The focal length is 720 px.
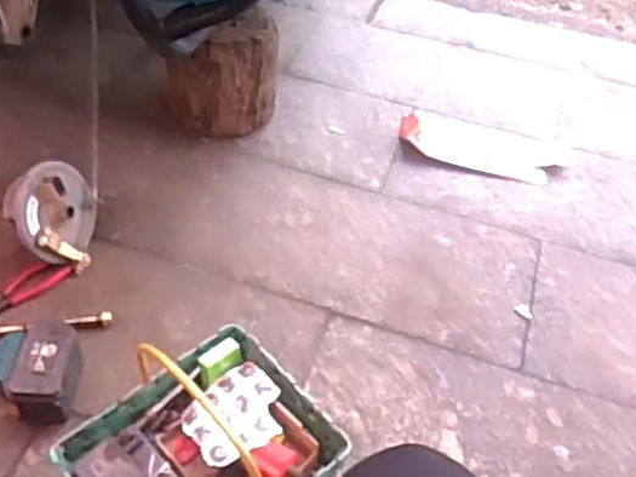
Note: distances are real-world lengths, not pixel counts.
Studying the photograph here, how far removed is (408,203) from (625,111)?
0.622 metres

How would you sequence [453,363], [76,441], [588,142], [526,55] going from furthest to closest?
[526,55]
[588,142]
[453,363]
[76,441]

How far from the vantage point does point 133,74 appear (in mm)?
1555

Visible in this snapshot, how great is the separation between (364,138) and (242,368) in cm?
68.3

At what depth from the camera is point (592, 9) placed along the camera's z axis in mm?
2280

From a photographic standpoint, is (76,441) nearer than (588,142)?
Yes

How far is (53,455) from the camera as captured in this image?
2.716ft

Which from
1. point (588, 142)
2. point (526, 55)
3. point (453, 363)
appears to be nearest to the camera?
point (453, 363)

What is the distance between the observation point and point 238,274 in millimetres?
1176

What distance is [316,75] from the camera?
164.7 cm

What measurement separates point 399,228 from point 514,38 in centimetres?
83.0

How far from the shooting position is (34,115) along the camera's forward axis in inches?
56.57

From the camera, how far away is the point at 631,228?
1.365 meters

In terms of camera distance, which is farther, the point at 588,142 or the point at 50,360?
the point at 588,142

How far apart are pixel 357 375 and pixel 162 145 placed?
2.111 feet

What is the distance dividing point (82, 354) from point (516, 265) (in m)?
0.732

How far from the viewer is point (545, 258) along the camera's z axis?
1.282 meters

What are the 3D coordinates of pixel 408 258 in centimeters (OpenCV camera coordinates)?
(15.5, 3.4, 124.0)

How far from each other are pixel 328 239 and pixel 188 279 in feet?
0.848

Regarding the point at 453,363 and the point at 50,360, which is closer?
the point at 50,360

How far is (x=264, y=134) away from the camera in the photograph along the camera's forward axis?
58.01 inches

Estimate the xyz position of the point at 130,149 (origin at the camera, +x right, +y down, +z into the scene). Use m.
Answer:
(-0.368, -0.175, 1.414)

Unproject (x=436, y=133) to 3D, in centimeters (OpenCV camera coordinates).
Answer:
(24.2, -21.4, 147.8)
